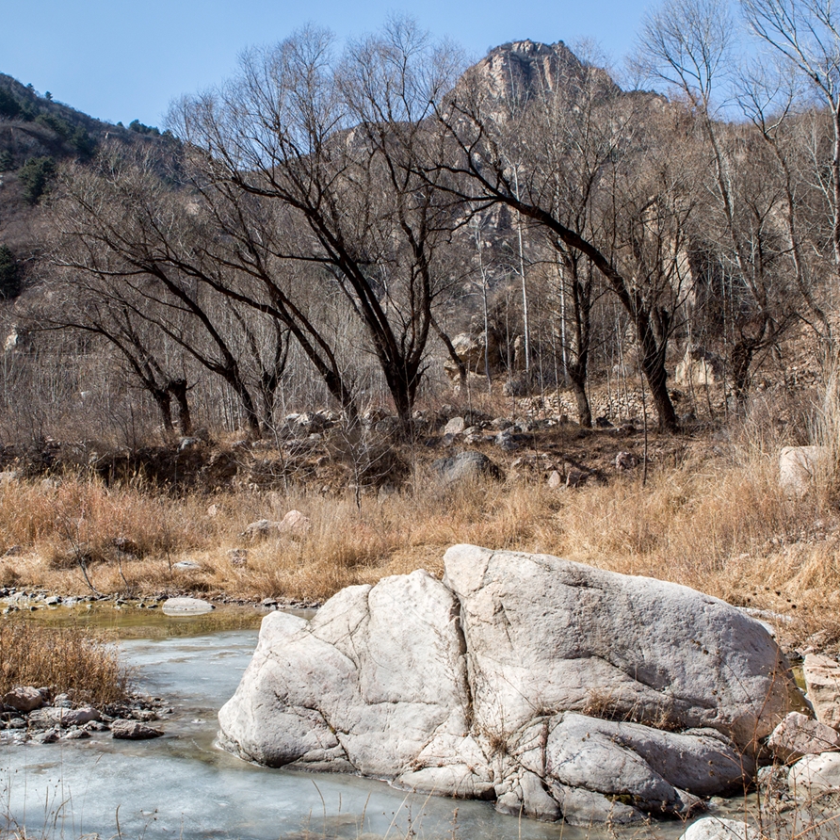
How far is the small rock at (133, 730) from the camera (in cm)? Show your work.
Endpoints: (110, 727), (163, 732)
Physical size ≈ 34.3 cm
Apparent size = √((163 - 110)² + (732 - 727)²) = 53 px
Focal length ≈ 830 px
Depth = focal length · physical size / apparent size = 830 · 34.3 / 53 = 537.2 cm
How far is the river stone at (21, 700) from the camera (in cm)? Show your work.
Endpoints: (4, 697), (44, 700)
Physical size ≈ 27.4 cm
Apparent size = √((44 - 4)² + (700 - 697)²) = 40 px
Depth = focal length · physical size / apparent size = 830 · 27.4 / 40 = 568.5 cm
